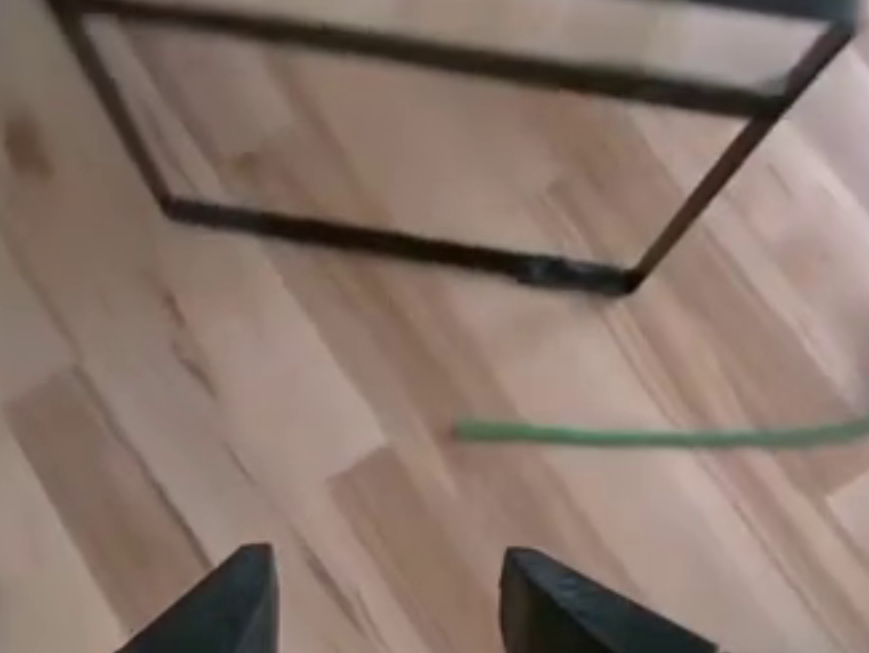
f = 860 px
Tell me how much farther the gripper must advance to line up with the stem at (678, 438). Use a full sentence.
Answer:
The along-axis distance from the fingertips to the stem at (678, 438) works out to 0.232 m.
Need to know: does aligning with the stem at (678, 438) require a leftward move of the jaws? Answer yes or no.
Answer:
no
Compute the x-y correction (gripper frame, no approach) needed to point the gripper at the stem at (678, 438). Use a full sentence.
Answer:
To center the stem at (678, 438) on the tool axis, the gripper moves 0.135 m right and 0.072 m down.
